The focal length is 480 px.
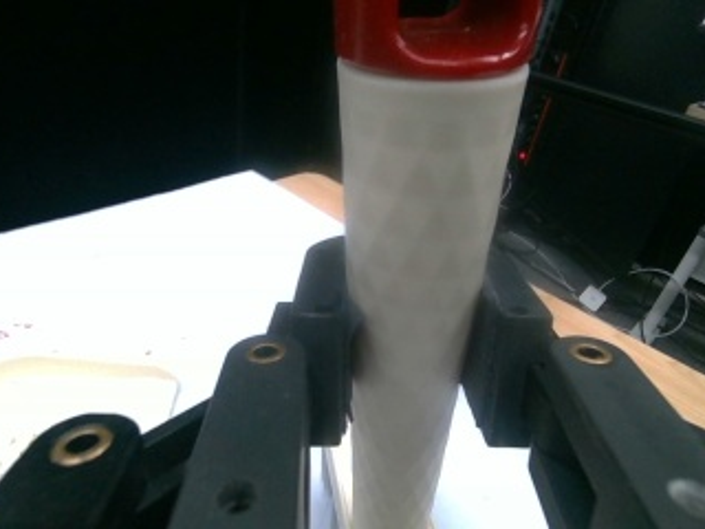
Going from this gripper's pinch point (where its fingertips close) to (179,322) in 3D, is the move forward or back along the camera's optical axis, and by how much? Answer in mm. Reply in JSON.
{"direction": "forward", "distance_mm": 219}

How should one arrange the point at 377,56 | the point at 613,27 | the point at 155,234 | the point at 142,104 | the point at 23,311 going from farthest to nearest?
the point at 613,27
the point at 142,104
the point at 155,234
the point at 23,311
the point at 377,56

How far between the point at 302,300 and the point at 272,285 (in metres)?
0.306

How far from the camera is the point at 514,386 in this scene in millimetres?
78

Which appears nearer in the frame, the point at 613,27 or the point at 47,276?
the point at 47,276

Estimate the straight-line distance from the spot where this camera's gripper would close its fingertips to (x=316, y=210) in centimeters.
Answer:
39.1

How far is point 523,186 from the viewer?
1.930 metres

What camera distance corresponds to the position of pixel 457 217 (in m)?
0.070

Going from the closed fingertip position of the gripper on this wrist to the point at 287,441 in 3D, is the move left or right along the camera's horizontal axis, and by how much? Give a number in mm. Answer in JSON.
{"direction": "left", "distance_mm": 19}

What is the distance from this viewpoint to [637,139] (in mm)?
1493

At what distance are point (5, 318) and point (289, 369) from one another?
32.9cm

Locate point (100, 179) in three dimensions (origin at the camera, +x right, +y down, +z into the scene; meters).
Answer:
(-0.488, -0.164, 0.933)

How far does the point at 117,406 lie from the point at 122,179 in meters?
0.815

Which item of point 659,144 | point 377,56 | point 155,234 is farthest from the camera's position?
point 659,144

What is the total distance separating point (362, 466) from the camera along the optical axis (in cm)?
11.1

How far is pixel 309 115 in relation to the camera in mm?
1305

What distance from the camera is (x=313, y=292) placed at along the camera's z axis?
0.273 feet

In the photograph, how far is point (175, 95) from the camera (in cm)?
98.4

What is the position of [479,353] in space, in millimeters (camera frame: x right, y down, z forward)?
(22, 16, 83)

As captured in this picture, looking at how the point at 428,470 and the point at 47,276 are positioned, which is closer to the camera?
the point at 428,470

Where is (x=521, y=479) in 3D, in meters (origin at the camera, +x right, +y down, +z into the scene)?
(0.094, 0.120, 0.263)

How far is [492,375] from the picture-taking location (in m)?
0.079

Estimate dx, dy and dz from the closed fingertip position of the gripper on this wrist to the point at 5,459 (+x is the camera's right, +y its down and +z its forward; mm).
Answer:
(-180, 89, 123)

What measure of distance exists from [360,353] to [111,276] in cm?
33.0

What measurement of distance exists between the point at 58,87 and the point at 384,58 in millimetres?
953

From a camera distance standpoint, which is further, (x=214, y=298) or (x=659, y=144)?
(x=659, y=144)

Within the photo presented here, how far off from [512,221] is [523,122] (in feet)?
1.324
